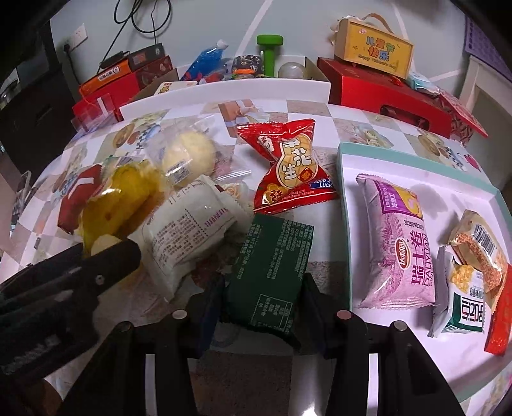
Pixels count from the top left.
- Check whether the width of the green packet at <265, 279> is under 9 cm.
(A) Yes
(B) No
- A
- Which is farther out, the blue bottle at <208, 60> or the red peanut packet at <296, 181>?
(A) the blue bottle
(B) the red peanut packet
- A
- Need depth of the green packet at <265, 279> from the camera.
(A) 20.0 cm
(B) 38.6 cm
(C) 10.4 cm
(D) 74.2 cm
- C
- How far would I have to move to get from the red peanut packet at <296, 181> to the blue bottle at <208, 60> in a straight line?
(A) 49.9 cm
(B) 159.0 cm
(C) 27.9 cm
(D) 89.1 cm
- A
